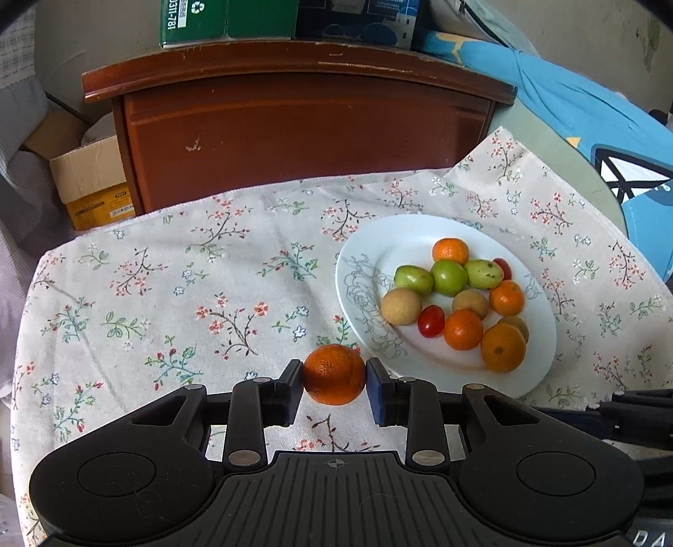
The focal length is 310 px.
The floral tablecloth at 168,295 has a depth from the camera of 222 millimetres.
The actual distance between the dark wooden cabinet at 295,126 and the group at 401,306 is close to 203 millimetres.
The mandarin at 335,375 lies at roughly 136 millimetres from the camera.
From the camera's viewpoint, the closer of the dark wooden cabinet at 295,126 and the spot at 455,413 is the spot at 455,413.
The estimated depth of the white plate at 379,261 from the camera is 266 millimetres.
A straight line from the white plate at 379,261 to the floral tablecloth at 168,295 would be 176 millimetres long.
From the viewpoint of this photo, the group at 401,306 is 211 millimetres away.
